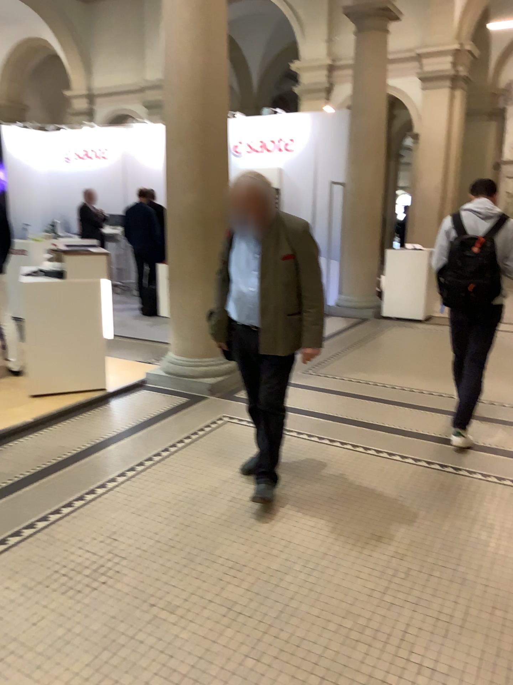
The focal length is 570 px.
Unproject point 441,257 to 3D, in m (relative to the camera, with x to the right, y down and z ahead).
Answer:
(1.23, -0.56, 3.81)

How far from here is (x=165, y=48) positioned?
4.43 meters

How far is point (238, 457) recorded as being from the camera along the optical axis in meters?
3.55

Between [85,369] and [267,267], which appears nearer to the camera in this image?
[267,267]

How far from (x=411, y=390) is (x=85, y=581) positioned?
3.23 meters

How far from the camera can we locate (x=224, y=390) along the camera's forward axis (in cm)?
475

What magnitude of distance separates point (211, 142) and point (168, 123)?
1.19 feet

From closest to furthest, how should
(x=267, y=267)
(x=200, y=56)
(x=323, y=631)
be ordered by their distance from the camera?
(x=323, y=631)
(x=267, y=267)
(x=200, y=56)

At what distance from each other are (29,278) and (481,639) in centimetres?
377

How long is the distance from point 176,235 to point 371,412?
2124 millimetres

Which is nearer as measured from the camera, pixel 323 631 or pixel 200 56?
pixel 323 631

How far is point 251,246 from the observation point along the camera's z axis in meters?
2.90

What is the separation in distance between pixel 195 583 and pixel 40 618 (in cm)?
60

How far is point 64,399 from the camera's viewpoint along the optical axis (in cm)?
448

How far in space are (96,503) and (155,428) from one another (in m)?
1.07

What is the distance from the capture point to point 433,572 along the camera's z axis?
2436 mm

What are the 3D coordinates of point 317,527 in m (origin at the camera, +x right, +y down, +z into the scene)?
(0.29, 0.91, 2.77)

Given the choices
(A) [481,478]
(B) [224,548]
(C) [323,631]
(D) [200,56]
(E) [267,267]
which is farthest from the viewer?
(D) [200,56]

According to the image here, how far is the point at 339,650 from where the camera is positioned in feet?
6.56

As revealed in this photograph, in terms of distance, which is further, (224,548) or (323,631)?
(224,548)

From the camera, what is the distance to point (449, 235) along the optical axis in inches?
148

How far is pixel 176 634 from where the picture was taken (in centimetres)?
206

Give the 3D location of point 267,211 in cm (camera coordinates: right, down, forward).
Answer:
(5, -64, 283)
